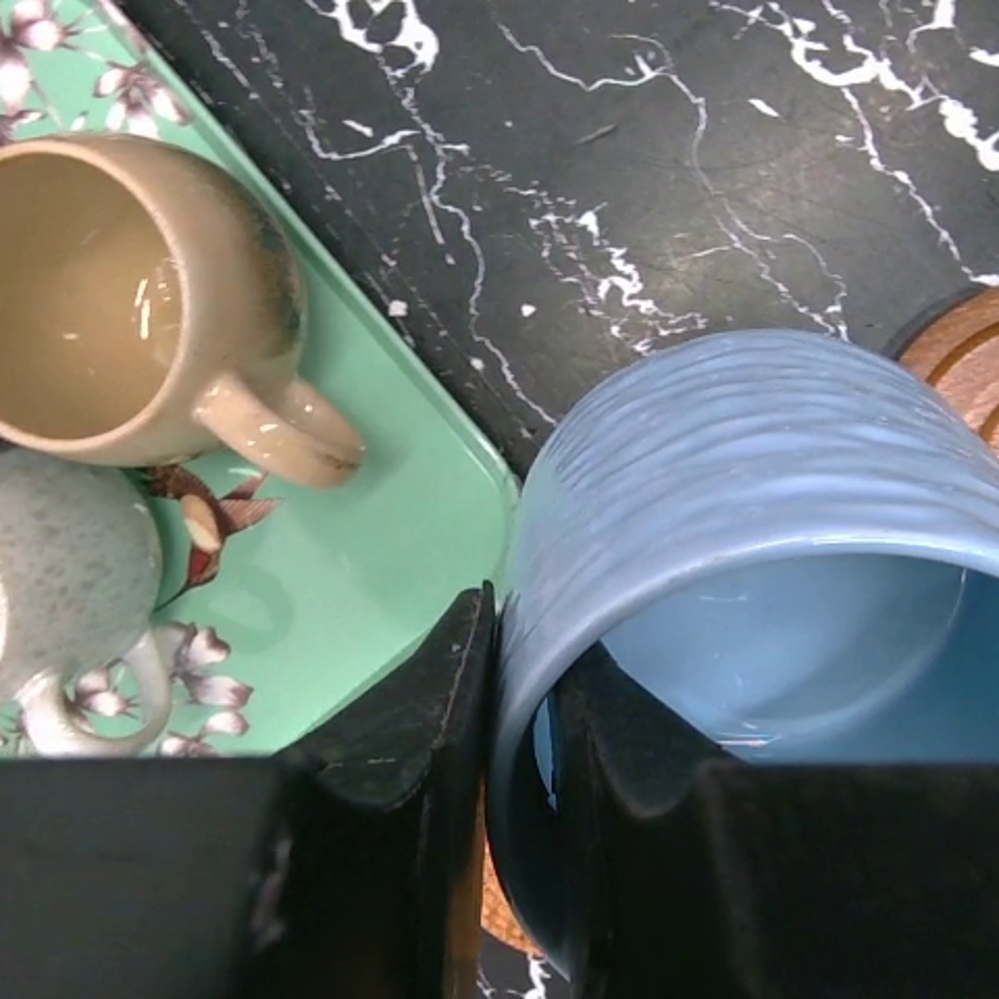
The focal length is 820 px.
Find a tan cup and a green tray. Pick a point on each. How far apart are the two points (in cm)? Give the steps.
Tan cup: pixel (111, 292), depth ≈ 28.7 cm
Green tray: pixel (331, 581), depth ≈ 32.3 cm
Gap in the image plane ≈ 12.7 cm
Depth gap = 32.3 − 28.7 = 3.6 cm
Straight-line distance = √(gap in the image plane² + depth gap²) = √(12.7² + 3.6²) = 13.2 cm
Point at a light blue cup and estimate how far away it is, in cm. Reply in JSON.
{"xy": [789, 542], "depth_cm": 8.9}
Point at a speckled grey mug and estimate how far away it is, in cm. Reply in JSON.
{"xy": [21, 552], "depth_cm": 25.3}
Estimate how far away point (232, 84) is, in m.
0.296
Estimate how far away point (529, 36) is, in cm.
27.5
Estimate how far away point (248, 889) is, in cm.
3.1
